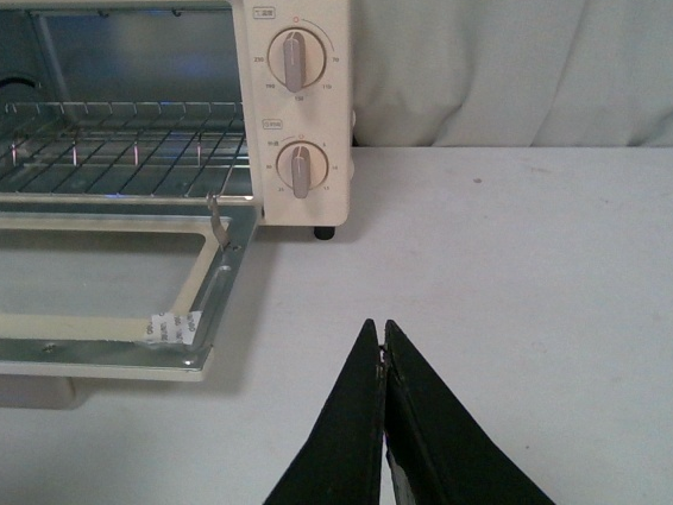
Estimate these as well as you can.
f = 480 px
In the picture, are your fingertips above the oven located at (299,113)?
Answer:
No.
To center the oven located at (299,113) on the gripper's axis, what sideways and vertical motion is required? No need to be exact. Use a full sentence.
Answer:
To center the oven located at (299,113) on the tool axis, the gripper moves 0.03 m to the left and 0.02 m down.
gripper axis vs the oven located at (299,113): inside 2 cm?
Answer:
no
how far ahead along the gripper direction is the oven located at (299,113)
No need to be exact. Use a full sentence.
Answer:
The fingertips would come level with the oven located at (299,113) after a forward move of 0.23 m.
